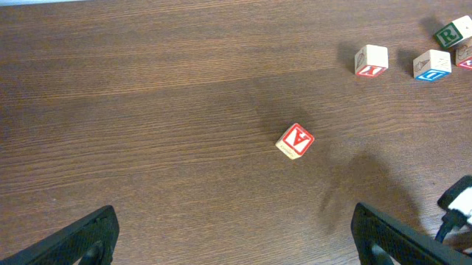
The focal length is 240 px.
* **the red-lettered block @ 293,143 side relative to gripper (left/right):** right
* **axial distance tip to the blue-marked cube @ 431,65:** 10.3 in
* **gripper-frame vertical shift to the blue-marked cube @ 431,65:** up: 0.5 in
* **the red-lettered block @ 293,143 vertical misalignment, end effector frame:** down: 2.4 in
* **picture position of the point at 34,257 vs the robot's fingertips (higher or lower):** lower
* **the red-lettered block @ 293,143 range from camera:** 11.0 in
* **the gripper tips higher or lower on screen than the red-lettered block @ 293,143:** lower
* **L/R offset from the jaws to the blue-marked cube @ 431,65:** right: 10.5 in
